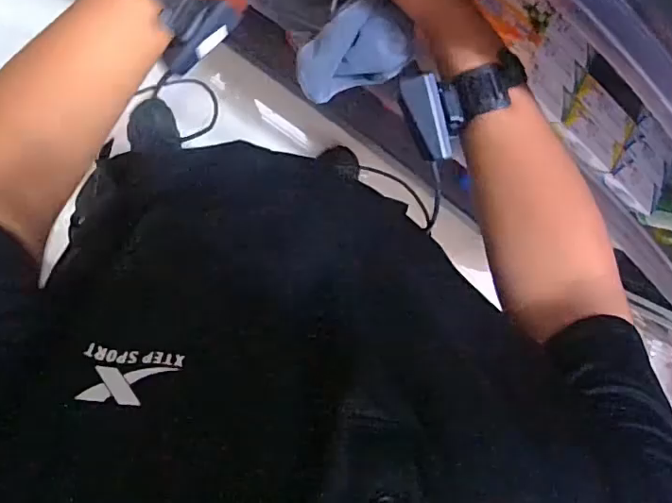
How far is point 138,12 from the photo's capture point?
32.3 centimetres

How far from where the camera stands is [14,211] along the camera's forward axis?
0.970 ft

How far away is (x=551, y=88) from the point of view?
1.971 feet

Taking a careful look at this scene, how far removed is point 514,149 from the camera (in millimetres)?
408

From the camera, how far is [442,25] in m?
0.42

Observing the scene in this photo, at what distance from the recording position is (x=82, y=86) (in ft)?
1.03

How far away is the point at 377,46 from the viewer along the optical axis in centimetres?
47.1

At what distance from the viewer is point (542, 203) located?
1.297 ft
